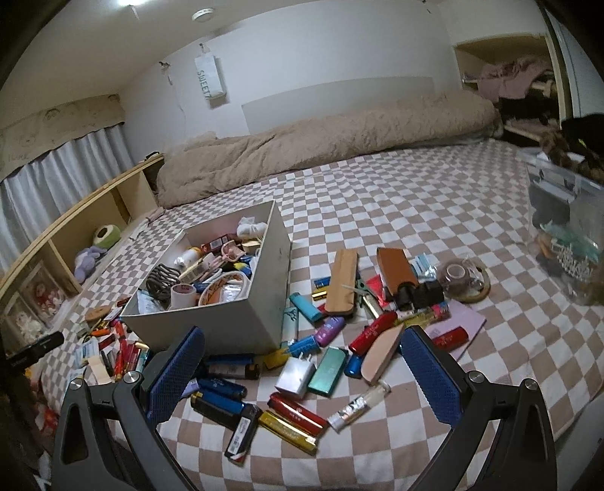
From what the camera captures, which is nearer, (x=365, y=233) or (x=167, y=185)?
(x=365, y=233)

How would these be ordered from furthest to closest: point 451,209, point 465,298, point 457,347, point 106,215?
point 106,215
point 451,209
point 465,298
point 457,347

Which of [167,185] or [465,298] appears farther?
[167,185]

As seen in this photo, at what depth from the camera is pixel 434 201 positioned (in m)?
0.533

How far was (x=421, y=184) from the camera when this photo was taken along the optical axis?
0.623m

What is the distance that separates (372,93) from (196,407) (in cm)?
150.5

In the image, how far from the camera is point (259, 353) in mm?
320

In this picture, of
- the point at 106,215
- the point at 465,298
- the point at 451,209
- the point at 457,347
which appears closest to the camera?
the point at 457,347

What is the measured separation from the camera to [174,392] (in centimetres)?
7.1

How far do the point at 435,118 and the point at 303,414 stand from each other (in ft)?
3.892

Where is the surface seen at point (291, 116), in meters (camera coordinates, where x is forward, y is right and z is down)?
(1.149, -0.072, -0.819)

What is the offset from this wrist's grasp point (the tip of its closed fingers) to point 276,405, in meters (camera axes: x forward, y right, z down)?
(0.109, -0.034, 0.137)

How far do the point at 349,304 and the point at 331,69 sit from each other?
4.277ft

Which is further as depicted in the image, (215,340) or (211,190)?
(211,190)

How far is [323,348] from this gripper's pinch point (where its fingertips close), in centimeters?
19.8

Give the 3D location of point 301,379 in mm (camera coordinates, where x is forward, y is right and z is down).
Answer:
(252, -4, 142)

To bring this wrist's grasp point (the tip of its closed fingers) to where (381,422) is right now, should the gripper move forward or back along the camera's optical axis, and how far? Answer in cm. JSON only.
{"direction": "forward", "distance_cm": 6.7}

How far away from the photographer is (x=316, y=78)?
1012 millimetres

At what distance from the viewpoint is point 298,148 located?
100.1 centimetres

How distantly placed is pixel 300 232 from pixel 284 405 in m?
0.422

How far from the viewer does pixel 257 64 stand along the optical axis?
0.950 metres

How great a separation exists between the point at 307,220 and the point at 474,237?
16.66 inches

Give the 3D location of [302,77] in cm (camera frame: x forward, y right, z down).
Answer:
(101.2, -1.2, -101.6)

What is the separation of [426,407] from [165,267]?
19.36 inches

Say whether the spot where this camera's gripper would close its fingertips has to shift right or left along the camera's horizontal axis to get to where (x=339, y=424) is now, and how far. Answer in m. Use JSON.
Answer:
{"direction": "right", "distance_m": 0.037}

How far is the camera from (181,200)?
3.512ft

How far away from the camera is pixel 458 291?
0.933 feet
